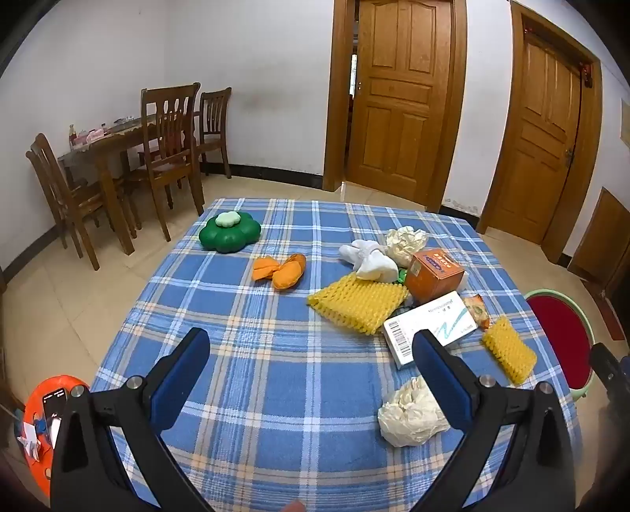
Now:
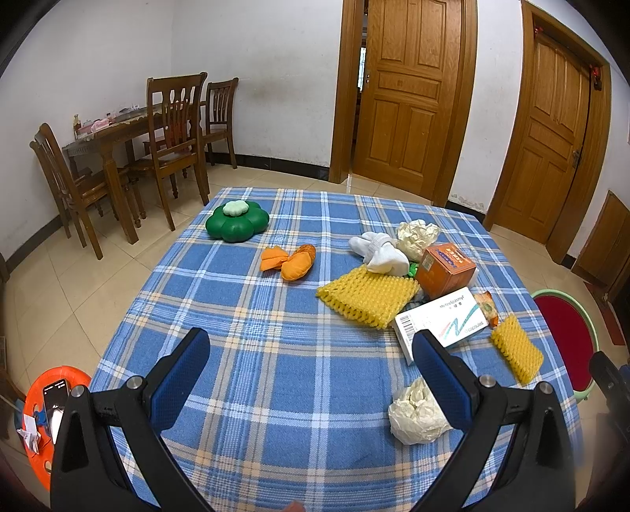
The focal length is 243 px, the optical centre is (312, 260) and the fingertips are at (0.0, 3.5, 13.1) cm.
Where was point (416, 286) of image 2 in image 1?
[405, 292]
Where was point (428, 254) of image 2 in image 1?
[415, 260]
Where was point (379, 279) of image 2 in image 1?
[368, 286]
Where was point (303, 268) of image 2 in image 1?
[294, 277]
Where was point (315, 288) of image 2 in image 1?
[305, 296]
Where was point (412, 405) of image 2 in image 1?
[401, 408]
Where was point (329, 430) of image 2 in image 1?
[321, 433]
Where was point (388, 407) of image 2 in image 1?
[378, 411]
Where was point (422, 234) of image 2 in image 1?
[410, 240]
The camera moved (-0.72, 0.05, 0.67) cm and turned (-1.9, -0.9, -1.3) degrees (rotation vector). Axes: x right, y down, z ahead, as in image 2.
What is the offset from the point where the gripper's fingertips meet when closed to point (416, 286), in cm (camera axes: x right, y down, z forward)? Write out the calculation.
In image 1: (405, 292)
Lens distortion: small
With the camera's turn undone = (405, 292) rotated by (1.9, 0.9, 1.3) degrees = (408, 286)
Parallax in x = 408 − 416 = -8 px, too small to triangulate
Estimated depth ≈ 23.9 cm
Right of the camera ≈ 11.1 cm
Down from the camera ≈ 2.7 cm
From the fingertips = (right, down, depth) − fingertips = (11.1, 2.7, 23.9) − (0.0, 3.5, 13.1) = (11.1, -0.8, 10.8) cm
Between the fingers? no
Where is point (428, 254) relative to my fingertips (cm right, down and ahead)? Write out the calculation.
In image 1: (415, 260)
Lens distortion: small
With the camera's turn undone = (415, 260) rotated by (1.9, 0.9, 1.3) degrees = (420, 254)
Parallax in x = 420 − 428 = -8 px, too small to triangulate
Estimated depth ≈ 23.3 cm
Right of the camera ≈ 12.1 cm
Down from the camera ≈ -0.7 cm
From the fingertips = (right, down, depth) − fingertips = (12.1, -0.7, 23.3) − (0.0, 3.5, 13.1) = (12.1, -4.2, 10.2) cm
Between the fingers? no
